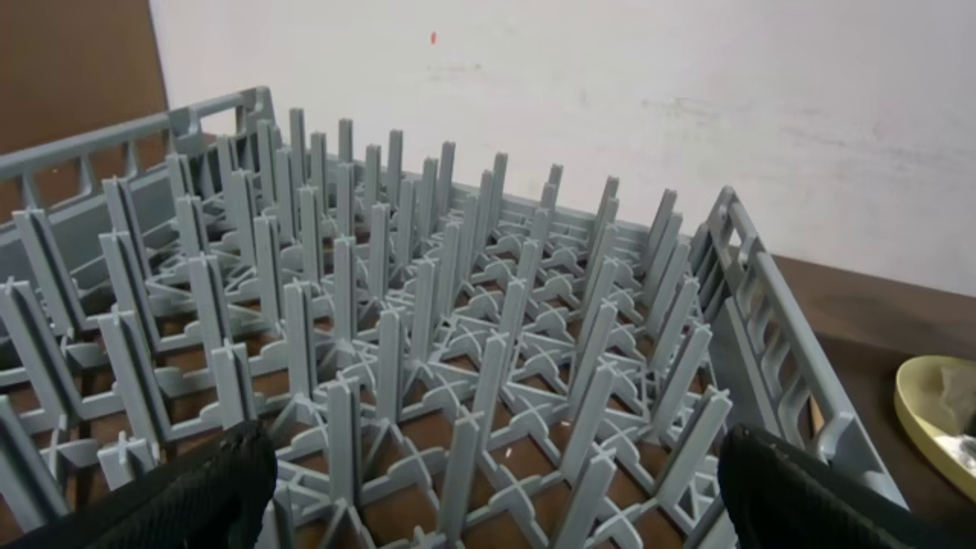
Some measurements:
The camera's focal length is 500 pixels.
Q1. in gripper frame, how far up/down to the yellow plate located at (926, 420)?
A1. Down 17.6 centimeters.

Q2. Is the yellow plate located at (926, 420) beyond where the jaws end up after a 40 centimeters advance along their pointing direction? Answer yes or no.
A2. No.

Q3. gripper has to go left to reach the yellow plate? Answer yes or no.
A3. No.

